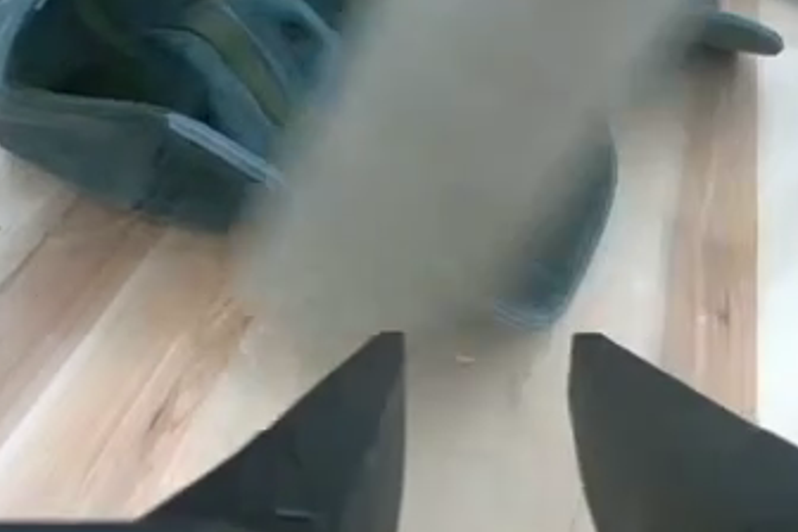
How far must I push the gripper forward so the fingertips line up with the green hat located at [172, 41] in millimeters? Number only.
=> 197
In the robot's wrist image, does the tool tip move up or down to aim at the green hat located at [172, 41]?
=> up
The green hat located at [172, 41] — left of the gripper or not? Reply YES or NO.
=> YES
